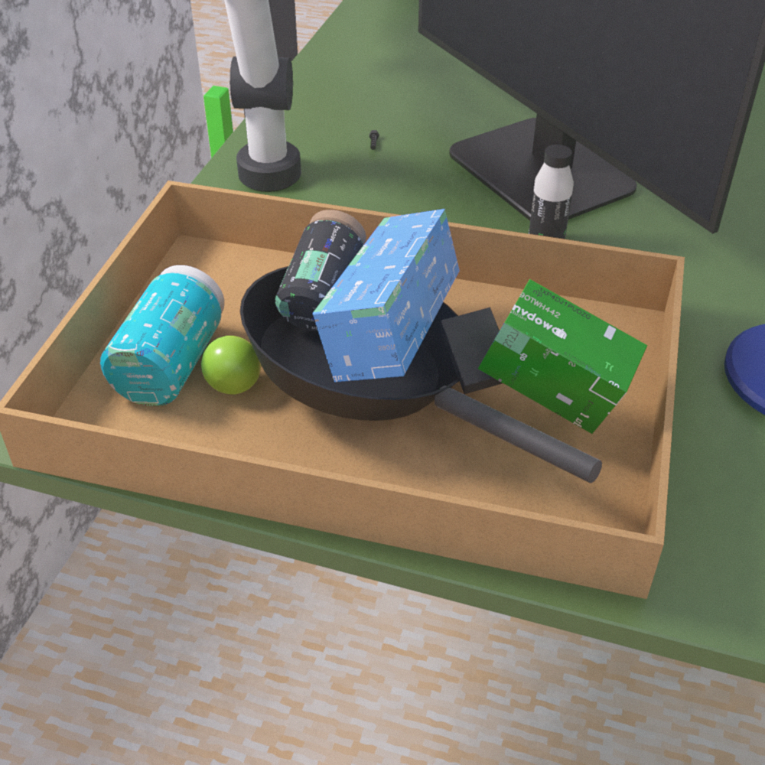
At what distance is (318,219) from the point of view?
106.7 cm

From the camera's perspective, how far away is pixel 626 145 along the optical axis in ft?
3.911

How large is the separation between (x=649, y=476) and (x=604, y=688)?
35.46 inches

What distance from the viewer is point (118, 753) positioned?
1.658 meters

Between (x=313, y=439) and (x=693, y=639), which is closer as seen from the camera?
(x=693, y=639)

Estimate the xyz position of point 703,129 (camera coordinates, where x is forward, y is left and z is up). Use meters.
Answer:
(1.080, -0.340, 0.268)

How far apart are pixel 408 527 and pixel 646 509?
226mm

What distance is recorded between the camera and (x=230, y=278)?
3.898 feet

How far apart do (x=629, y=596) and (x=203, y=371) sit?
1.516ft

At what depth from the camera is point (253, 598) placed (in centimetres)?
187.6

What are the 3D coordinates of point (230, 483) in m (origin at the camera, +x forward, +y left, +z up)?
(0.910, 0.136, -0.091)

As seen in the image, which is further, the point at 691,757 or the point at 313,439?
the point at 691,757

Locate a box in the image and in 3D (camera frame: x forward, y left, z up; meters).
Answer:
(388, 297), at (0.891, -0.005, 0.074)

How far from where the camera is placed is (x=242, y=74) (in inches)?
48.27

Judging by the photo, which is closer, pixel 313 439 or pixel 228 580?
pixel 313 439

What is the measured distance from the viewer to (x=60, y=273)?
1705 mm

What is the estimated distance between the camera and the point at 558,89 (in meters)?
1.263

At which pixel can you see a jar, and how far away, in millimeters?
[164, 336], 994 millimeters

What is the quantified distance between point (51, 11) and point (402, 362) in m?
0.968
